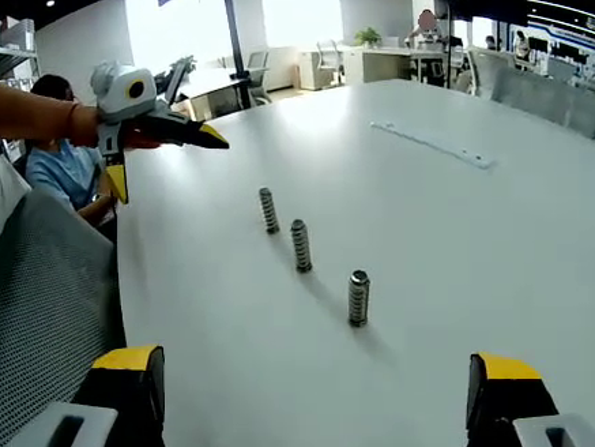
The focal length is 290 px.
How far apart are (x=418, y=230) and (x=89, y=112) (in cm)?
45.5

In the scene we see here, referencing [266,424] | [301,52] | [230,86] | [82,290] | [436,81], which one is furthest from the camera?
[301,52]

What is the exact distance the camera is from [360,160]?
0.484 metres

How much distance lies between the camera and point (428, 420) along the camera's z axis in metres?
0.153

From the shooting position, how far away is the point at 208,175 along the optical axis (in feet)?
1.662

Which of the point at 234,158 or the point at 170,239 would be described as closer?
the point at 170,239

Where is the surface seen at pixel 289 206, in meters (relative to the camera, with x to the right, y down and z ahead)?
(-0.011, -0.023, 0.391)

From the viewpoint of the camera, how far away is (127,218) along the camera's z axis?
1.386 ft

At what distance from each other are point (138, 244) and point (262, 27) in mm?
4812

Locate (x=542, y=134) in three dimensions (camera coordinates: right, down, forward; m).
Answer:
(0.675, -0.245, 0.555)

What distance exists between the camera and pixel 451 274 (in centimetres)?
25.7

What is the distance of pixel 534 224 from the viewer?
11.50 inches

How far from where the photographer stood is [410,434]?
14.8 centimetres

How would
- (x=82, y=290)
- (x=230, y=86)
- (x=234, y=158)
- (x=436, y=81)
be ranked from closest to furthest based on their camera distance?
1. (x=82, y=290)
2. (x=234, y=158)
3. (x=230, y=86)
4. (x=436, y=81)

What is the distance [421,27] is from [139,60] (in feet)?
13.825

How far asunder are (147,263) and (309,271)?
204 millimetres

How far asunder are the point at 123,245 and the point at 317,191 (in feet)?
0.973

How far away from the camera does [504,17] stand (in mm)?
1587

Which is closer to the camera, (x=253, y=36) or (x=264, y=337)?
(x=264, y=337)

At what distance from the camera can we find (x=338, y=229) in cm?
33.9

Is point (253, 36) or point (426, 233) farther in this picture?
point (253, 36)

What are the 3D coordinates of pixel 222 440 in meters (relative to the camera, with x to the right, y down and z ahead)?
(-0.055, 0.156, 0.160)

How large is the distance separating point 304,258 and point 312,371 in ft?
0.367
